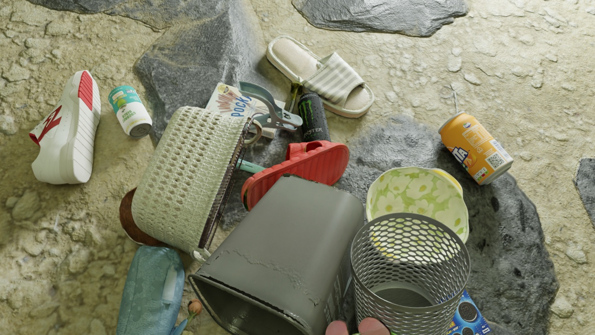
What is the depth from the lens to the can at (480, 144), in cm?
85.9
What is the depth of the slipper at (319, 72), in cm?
93.2
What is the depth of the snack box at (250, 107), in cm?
87.9
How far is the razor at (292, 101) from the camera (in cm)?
89.3
